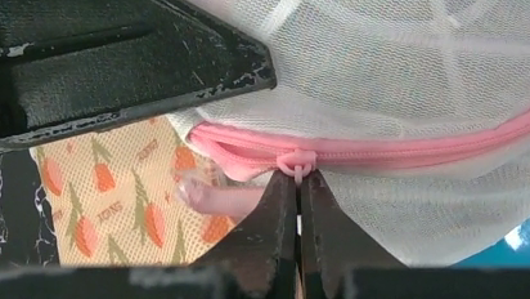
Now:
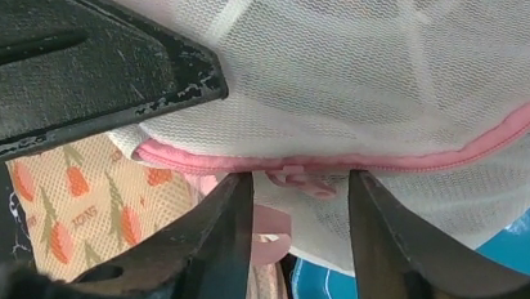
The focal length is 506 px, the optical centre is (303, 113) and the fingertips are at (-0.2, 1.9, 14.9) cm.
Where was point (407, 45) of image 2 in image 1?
[439, 46]
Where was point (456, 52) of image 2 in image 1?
[483, 53]
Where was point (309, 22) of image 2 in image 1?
[351, 22]
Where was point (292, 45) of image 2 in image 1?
[335, 42]
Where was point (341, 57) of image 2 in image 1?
[379, 54]
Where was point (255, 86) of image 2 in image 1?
[300, 78]
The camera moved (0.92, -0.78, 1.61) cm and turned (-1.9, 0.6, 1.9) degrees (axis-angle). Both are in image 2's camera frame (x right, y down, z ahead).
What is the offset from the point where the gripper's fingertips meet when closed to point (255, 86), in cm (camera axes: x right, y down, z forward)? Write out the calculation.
Match in image 1: (300, 78)
Lens distortion: small
Corrected for the turn = (300, 78) rotated by (1.9, -0.6, -1.9) degrees = (293, 61)
Parallax in x = 293 - 255 = 38 px
Pixels from centre = 293 - 303 = -10 px
Depth = (focal length * move right - pixels from centre * move ahead) / parallax = (506 * 0.92 - (-10) * 1.61) / 38 = (465.52 - (-16.1)) / 38 = 481.62 / 38 = 12.7 cm
Right of the camera = (x - centre x) * depth / focal length = (255 - 303) * 12.7 / 506 = -1.2 cm
Down from the camera = (y - centre y) * depth / focal length = (86 - 113) * 12.7 / 506 = -0.7 cm
From the fingertips = (right, down, depth) - fingertips = (-1.2, -0.7, 12.7) - (-0.2, 1.9, 14.9) = (-1.0, -2.6, -2.2) cm
Would closing now pinch that exact spot? no
